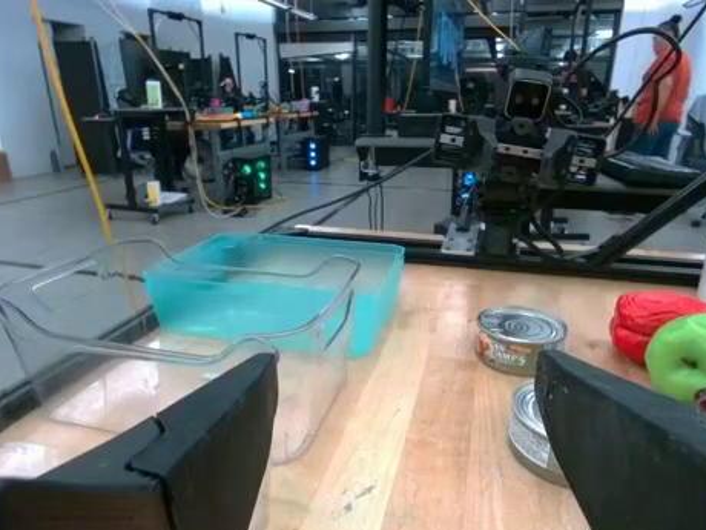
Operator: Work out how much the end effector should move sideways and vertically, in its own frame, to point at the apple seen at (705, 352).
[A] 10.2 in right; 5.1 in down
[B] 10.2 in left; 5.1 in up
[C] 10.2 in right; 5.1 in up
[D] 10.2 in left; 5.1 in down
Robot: A
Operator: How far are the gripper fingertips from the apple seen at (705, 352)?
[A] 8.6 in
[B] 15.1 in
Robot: B
